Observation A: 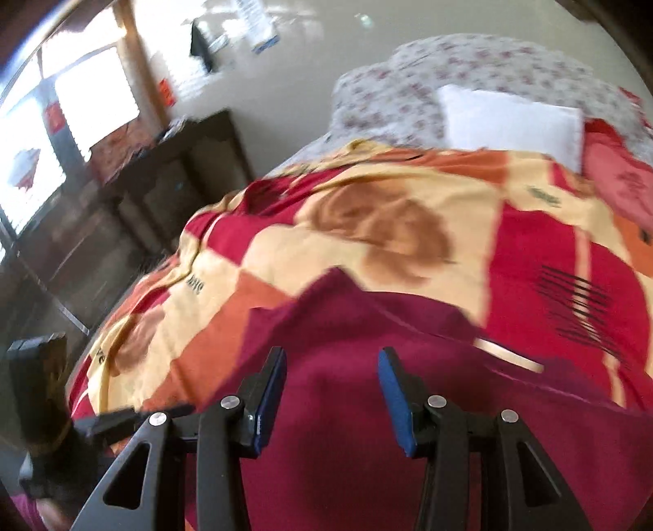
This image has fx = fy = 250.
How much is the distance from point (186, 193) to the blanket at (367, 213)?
227.8 centimeters

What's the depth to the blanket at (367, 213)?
29.2 centimeters

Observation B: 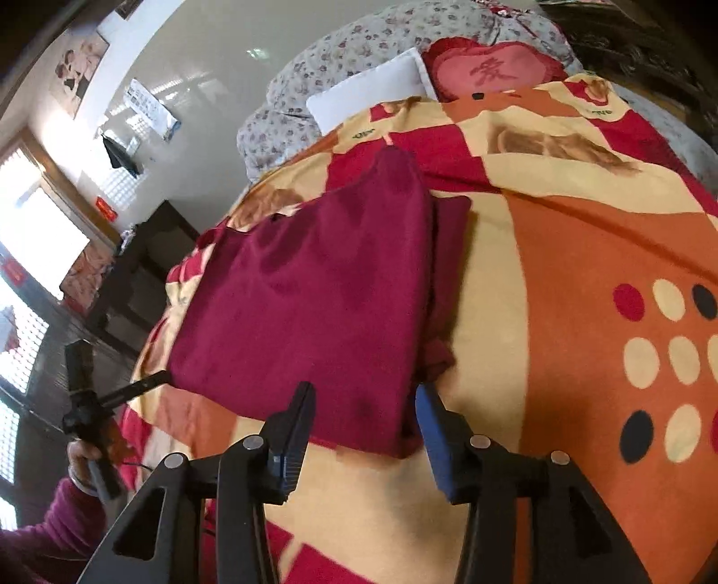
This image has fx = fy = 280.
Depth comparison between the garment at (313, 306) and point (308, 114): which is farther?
Point (308, 114)

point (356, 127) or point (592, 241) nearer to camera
Point (592, 241)

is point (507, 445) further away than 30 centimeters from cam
No

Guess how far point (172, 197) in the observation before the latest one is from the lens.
182.2 centimeters

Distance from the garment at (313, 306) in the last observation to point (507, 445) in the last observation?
18.8 centimeters

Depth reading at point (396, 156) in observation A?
37.2 centimeters

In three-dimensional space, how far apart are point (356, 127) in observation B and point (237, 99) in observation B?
99.5 centimeters

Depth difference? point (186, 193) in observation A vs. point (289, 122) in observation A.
77.2 centimeters

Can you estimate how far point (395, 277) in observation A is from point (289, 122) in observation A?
135.8 centimeters

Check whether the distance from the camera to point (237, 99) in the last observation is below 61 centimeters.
No

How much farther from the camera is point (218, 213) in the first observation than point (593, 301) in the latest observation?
23.1 centimeters

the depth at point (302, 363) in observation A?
17.7 centimeters

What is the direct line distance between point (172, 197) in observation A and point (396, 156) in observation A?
217.6 centimeters

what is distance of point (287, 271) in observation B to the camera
28.5 centimeters

